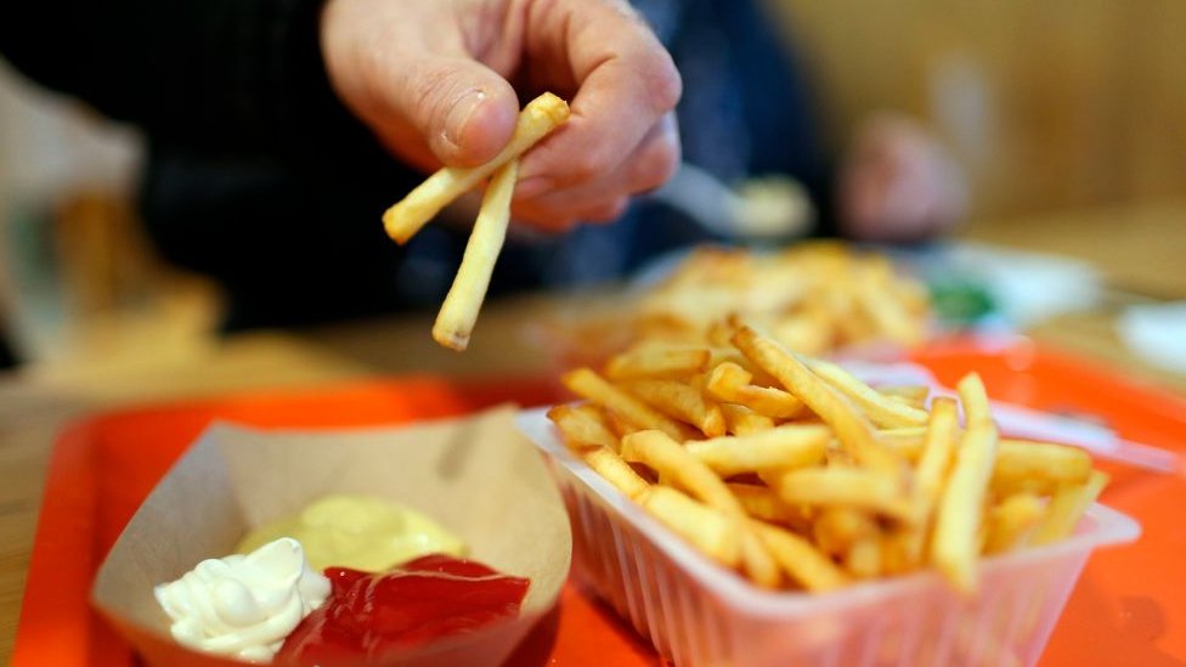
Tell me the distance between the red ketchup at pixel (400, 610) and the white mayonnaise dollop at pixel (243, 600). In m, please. 0.036
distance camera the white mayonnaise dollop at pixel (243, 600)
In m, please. 0.323
